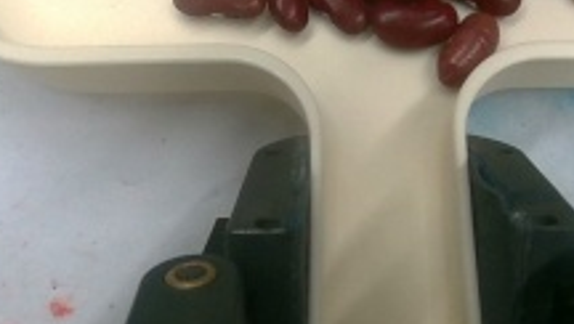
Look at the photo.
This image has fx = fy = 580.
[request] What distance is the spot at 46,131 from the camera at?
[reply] The spot at 46,131 sits about 127 mm away.
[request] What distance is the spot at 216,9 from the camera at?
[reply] The spot at 216,9 sits about 120 mm away.
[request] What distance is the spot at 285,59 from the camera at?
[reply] The spot at 285,59 sits about 116 mm away.
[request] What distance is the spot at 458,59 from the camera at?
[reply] The spot at 458,59 sits about 106 mm away.
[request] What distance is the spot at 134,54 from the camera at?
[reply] The spot at 134,54 sits about 102 mm away.
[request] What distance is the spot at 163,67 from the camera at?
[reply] The spot at 163,67 sits about 104 mm away.
